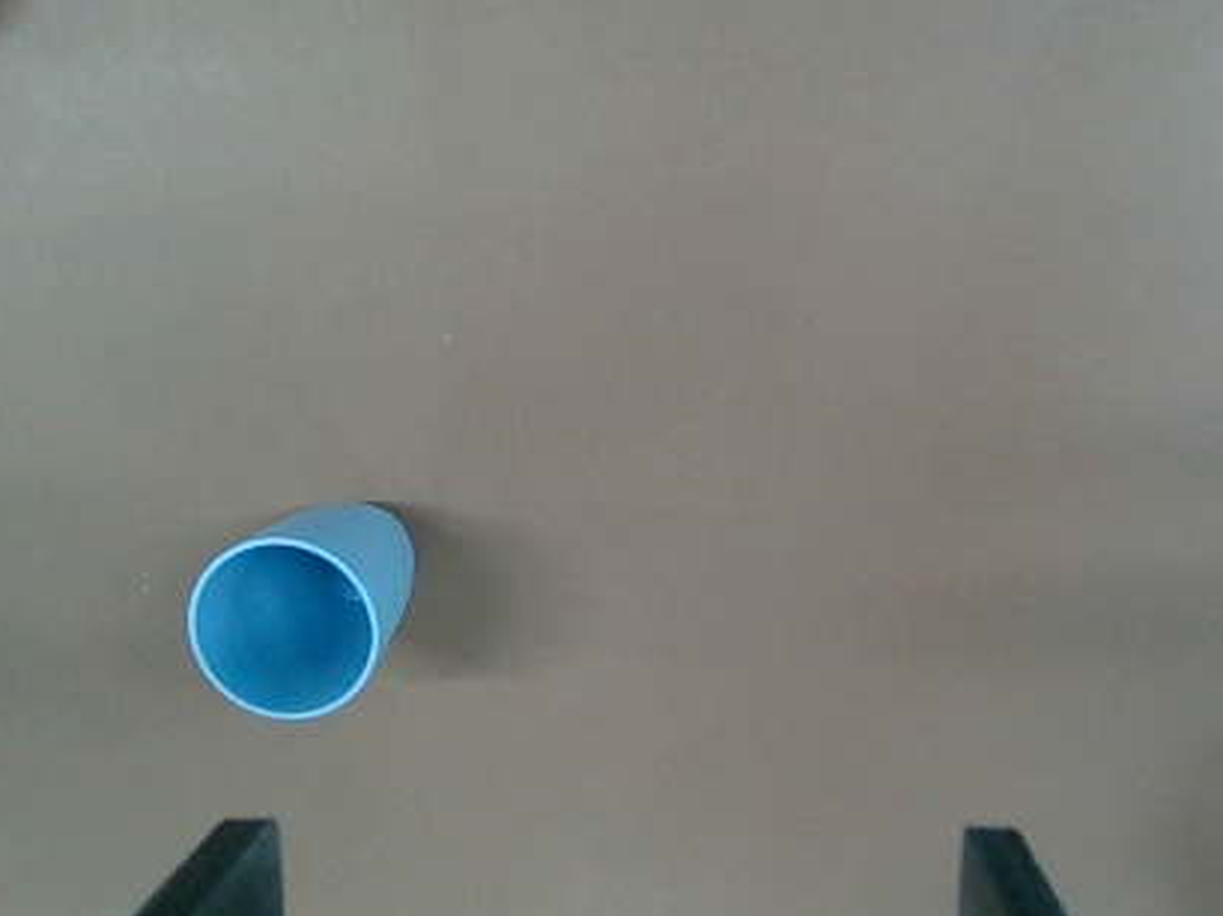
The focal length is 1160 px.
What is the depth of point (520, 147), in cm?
52.8
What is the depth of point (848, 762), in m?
0.59
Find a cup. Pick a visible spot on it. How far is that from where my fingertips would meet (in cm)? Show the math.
Where the fingertips would meet: at (632, 854), depth ≈ 16.4 cm
Cup: at (299, 607), depth ≈ 53.5 cm
Ahead = object depth - fingertip depth = 53.5 - 16.4 = 37.1 cm
Right of the fingertips ≈ -17.9 cm
Down from the fingertips ≈ 2.0 cm
Total distance = sqrt(ahead^2 + right^2 + down^2) = sqrt(37.1^2 + (-17.9)^2 + 2.0^2) = 41.2 cm
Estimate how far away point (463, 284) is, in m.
0.54
